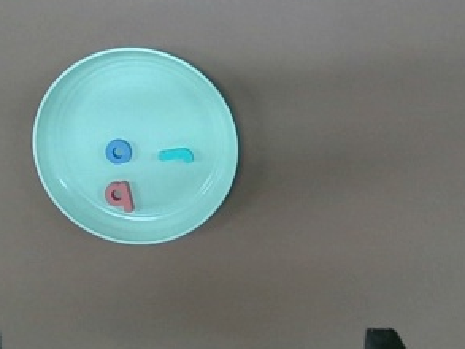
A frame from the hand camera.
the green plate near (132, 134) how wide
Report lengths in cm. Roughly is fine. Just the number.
20
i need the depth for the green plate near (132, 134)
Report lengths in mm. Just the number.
610
